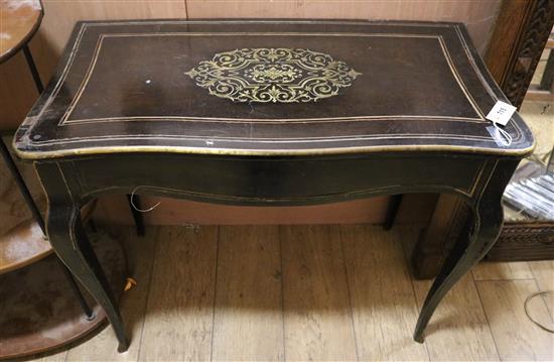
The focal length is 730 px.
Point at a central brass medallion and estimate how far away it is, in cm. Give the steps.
Pixel: (272, 76)
Edges: (185, 74), (361, 74)
Size in the image = 361 - 185 = 176 px
Real size ≈ 32.7 cm
Depth = focal length × real size / size in the image = 730 × 32.7 / 176 = 135.6 cm
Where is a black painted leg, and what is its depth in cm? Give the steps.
Pixel: (468, 244)
Edges: (414, 339), (513, 165)
Size in the image = √((513 - 414)² + (339 - 165)²) = 200 px
Real size ≈ 38.8 cm
Depth = focal length × real size / size in the image = 730 × 38.8 / 200 = 141.6 cm
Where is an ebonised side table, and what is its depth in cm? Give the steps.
Pixel: (269, 125)
Edges: (19, 129), (523, 125)
Size in the image = √((523 - 19)² + (129 - 125)²) = 504 px
Real size ≈ 90.0 cm
Depth = focal length × real size / size in the image = 730 × 90.0 / 504 = 130.4 cm
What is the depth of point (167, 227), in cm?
198.8
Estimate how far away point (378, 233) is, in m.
1.994
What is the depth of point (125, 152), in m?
1.228
